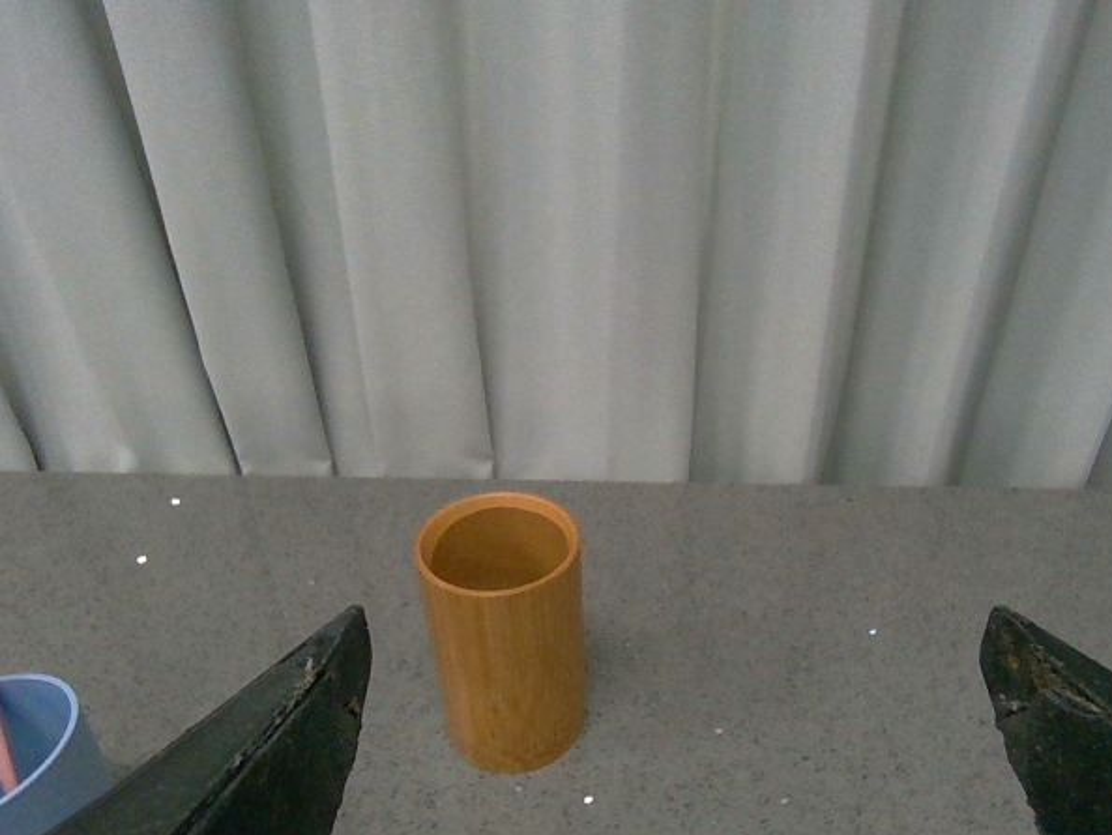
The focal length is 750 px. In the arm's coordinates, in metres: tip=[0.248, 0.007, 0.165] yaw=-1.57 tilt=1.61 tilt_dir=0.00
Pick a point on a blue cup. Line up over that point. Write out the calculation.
Blue cup: at (64, 776)
Spot straight below the gripper: below the image
Error right in the image: about -0.232 m
Error up in the image: about 0.127 m
Image right, in the arm's axes = (cos(yaw), sin(yaw)) = (cos(-1.57), sin(-1.57)) = (0.001, -1.000)
Image up, in the arm's axes = (-sin(yaw), cos(yaw)) = (1.000, 0.001)
Move = error right * image right + error up * image up = -0.232 * (0.001, -1.000) + 0.127 * (1.000, 0.001) = (0.127, 0.232) m
Goal = tip + move = (0.248, 0.007) + (0.127, 0.232) = (0.375, 0.239) m
Length of the move = sqrt(0.127^2 + 0.232^2) = 0.264 m
Already lined up (within 0.02 m)? 0.264 >= 0.02, so no
